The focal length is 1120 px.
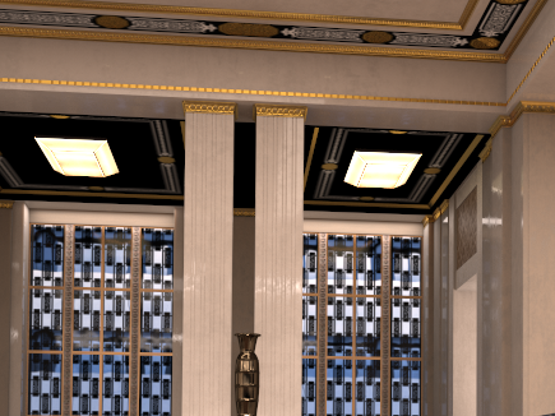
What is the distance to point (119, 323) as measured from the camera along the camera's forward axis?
78.3 ft

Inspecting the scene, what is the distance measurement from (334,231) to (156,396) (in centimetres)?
516

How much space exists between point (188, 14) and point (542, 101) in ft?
17.0

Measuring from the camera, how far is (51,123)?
19091 millimetres

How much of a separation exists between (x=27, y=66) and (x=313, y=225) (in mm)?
8784

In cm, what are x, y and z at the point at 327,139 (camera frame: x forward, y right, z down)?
(1947, 85, -112)

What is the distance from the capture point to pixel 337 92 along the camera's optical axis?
56.6 feet

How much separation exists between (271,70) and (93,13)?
2590 millimetres

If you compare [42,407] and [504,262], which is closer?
[504,262]

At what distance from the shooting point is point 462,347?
21408 millimetres

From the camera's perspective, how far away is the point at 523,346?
627 inches

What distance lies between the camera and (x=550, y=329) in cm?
1600

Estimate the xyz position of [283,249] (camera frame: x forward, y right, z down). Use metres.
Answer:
(16.85, 0.09, 0.61)

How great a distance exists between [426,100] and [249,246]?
739 centimetres

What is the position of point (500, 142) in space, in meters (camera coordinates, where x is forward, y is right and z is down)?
(17.45, 3.41, -1.01)

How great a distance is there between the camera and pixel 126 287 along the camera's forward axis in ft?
78.9

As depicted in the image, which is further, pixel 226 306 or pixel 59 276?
pixel 59 276

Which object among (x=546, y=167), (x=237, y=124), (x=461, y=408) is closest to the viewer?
(x=546, y=167)

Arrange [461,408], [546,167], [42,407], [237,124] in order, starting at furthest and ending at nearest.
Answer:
[42,407]
[461,408]
[237,124]
[546,167]

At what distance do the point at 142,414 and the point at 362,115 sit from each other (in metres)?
9.10

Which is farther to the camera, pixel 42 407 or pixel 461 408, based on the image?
pixel 42 407

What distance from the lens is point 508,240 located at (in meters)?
17.0

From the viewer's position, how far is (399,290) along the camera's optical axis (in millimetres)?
24250
